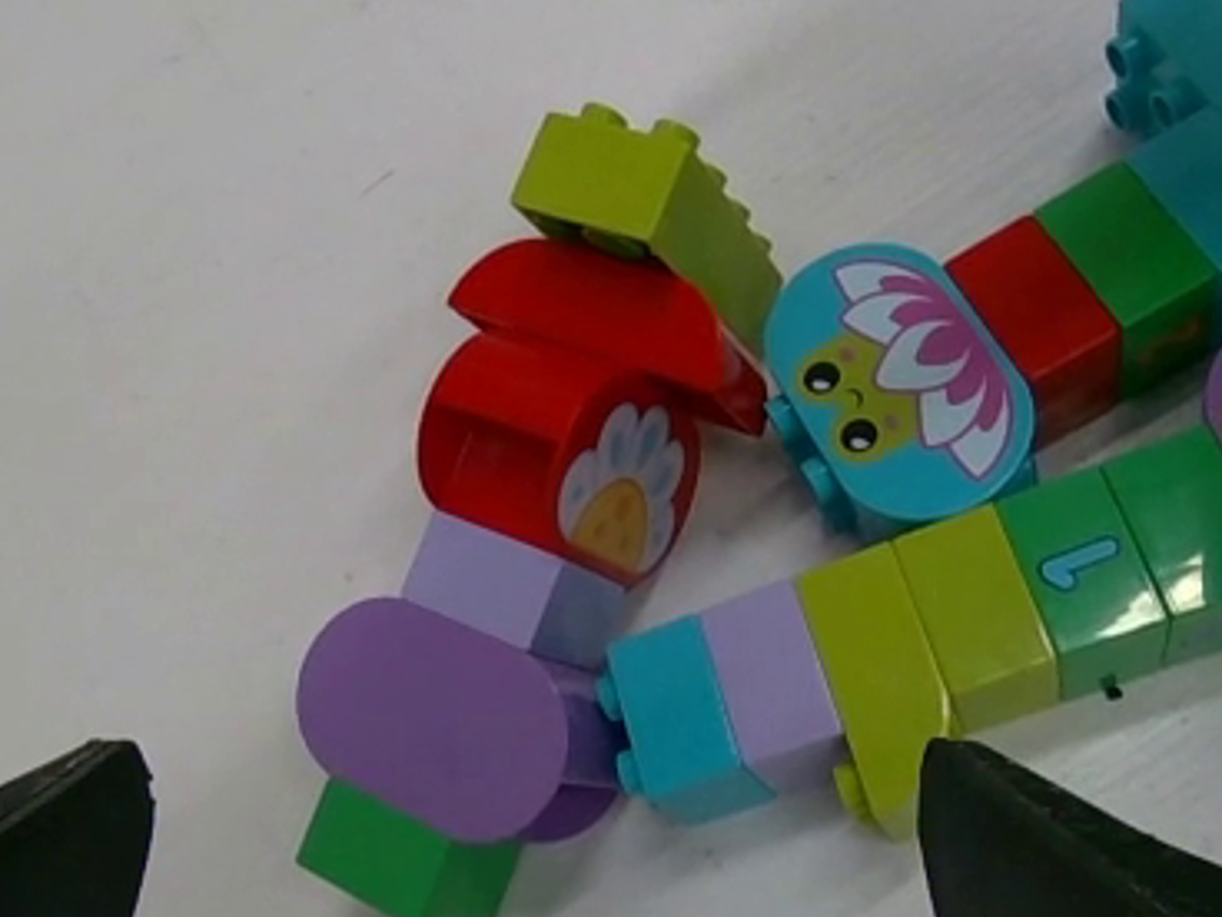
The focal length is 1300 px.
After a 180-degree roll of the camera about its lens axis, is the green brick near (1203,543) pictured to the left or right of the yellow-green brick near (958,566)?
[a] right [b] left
[b]
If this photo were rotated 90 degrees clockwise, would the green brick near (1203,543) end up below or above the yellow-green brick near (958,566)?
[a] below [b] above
[a]
